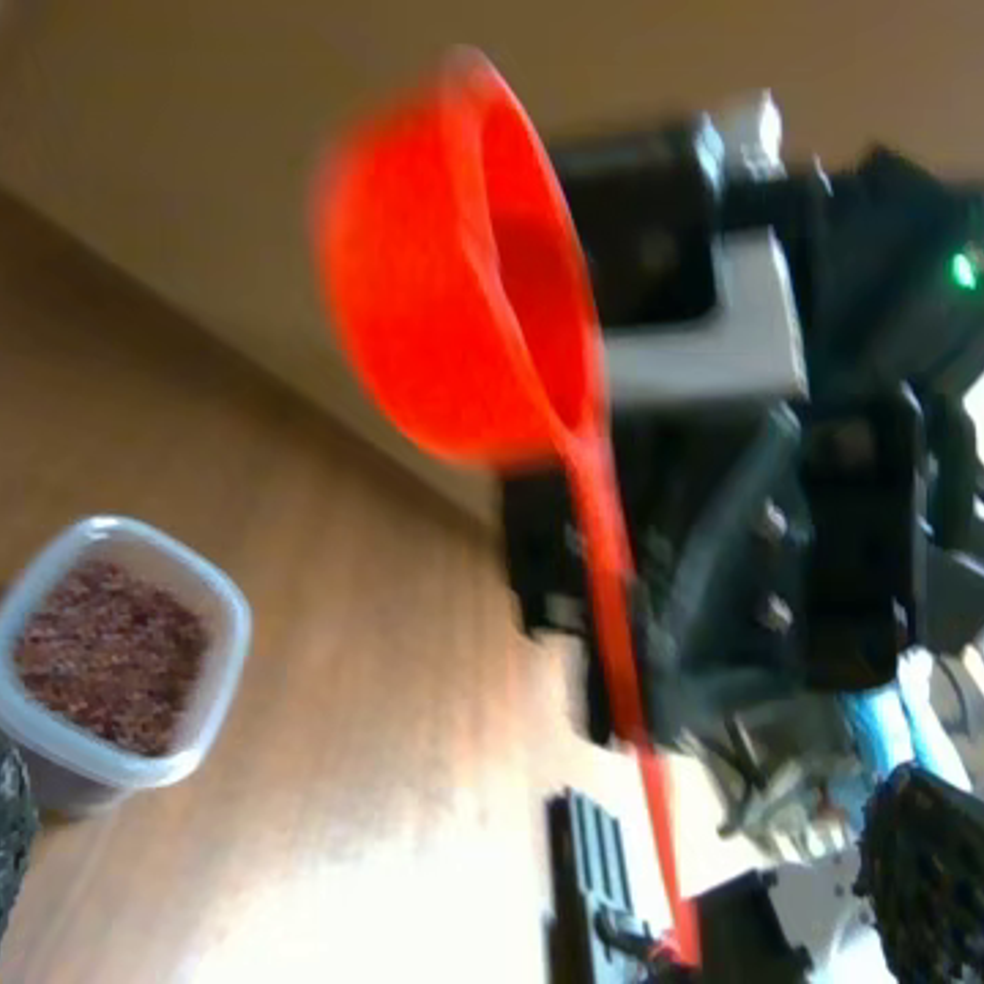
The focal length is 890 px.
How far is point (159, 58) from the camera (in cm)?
77.6
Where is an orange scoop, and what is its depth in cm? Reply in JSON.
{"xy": [446, 236], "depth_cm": 12.4}
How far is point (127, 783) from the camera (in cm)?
40.2
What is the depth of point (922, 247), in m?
0.244
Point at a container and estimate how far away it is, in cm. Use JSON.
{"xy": [88, 774], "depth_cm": 39.8}
